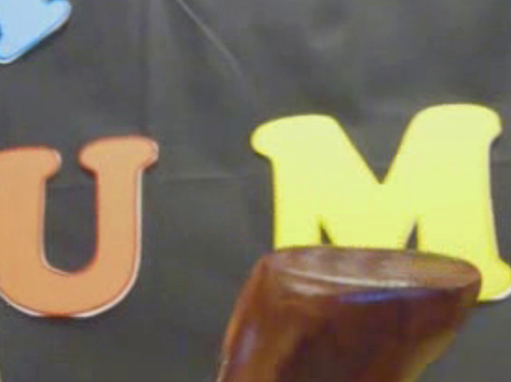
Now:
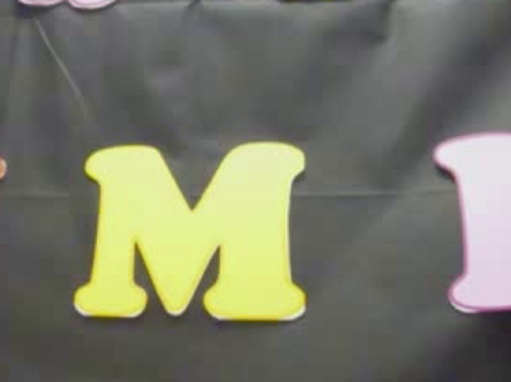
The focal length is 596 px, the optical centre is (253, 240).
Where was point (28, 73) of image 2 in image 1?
[167, 42]
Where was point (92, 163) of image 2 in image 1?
[258, 137]
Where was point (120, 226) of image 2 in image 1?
[300, 206]
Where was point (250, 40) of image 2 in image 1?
out of view
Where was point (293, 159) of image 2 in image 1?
[488, 121]
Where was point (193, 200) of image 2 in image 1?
[380, 172]
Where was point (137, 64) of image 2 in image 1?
[293, 23]
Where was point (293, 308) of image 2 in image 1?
[502, 286]
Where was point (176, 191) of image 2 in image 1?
[360, 162]
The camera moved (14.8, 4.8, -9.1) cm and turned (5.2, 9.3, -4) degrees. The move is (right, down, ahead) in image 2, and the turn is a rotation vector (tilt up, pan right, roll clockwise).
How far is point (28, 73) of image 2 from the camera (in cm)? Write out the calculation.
Match in image 1: (167, 42)
Lens distortion: too large to triangulate
Depth by eye ≈ 97.4 cm
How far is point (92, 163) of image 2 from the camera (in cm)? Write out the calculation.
Match in image 1: (258, 137)
Lens distortion: too large to triangulate
Depth by eye ≈ 95.4 cm
